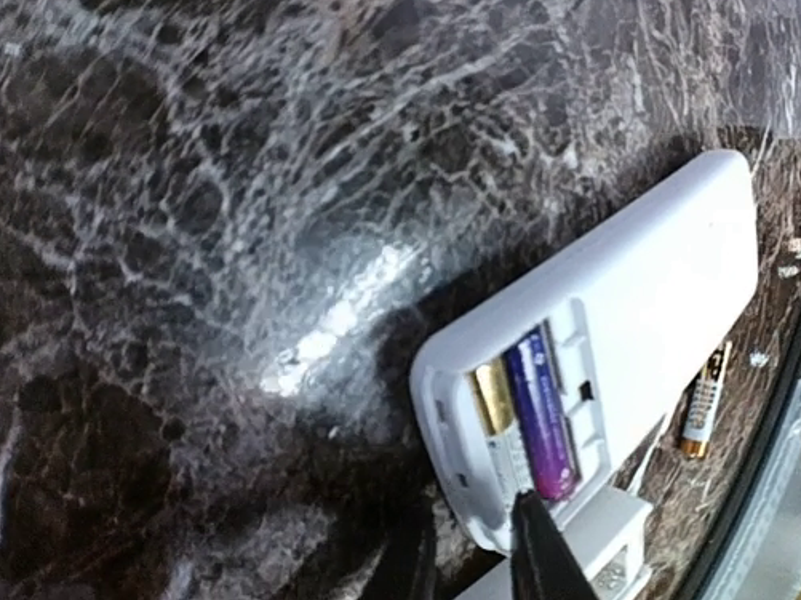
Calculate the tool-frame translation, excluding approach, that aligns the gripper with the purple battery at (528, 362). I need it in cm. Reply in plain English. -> In the gripper's frame, pointing the fingers straight at the purple battery at (528, 362) calls for a shift of 0.9 cm right and 2.6 cm up.
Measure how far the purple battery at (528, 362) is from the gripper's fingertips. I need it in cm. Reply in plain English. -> The separation between the fingertips and the purple battery at (528, 362) measures 3.1 cm.
